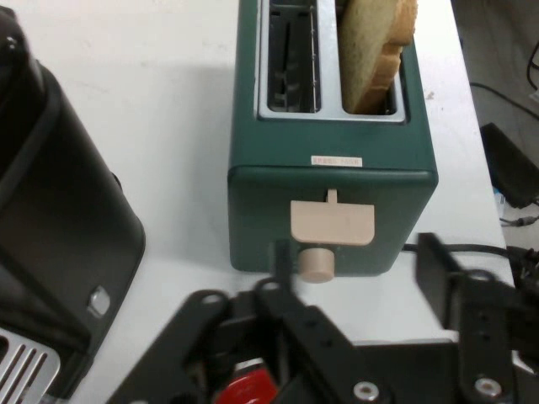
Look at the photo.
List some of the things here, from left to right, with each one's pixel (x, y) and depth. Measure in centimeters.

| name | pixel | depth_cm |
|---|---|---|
| black coffee machine | [72, 245] | 31.8 |
| green toaster | [347, 191] | 30.5 |
| bread slice | [373, 34] | 32.8 |
| black power adapter | [512, 172] | 112.5 |

